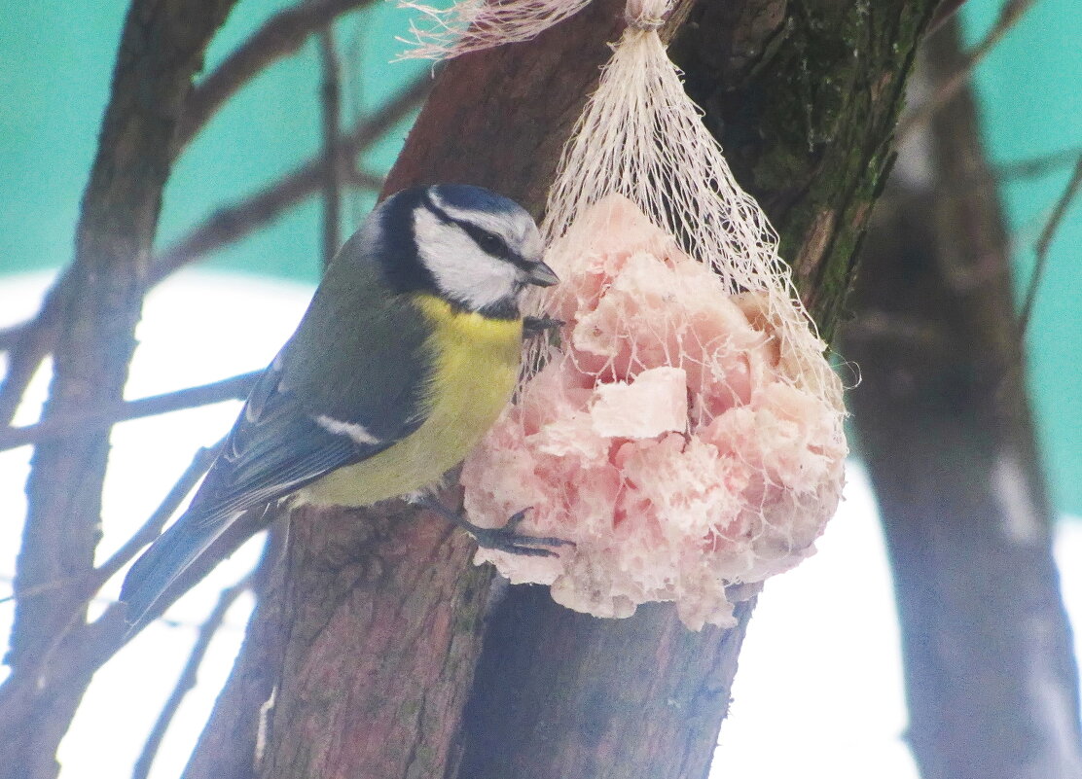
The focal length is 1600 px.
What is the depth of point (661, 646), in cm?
32.1
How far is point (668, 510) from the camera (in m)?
0.27
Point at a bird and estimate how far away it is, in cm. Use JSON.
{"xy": [377, 378], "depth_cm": 32.3}
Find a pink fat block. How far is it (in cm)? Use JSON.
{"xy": [660, 433], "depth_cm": 26.8}
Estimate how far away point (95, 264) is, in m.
0.37
